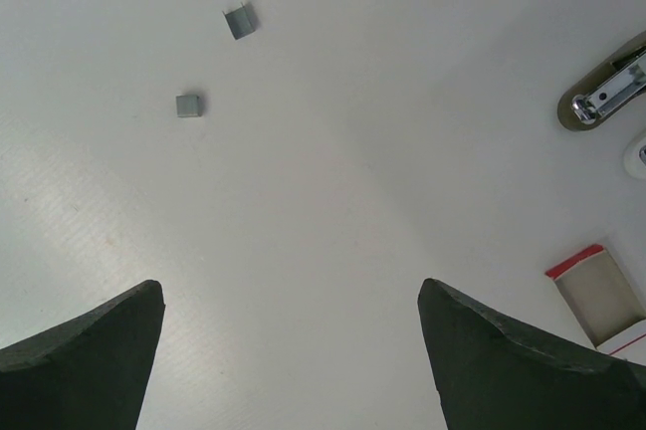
[request] Measured only along the gripper's pointing direction, how far away from the fingertips is the small box seen at [190, 100]?
[reply] 0.153 meters
[request] How far to the left or right of where the gripper is pointing is the small box seen at [190, 100]?
[reply] left by 0.062 meters
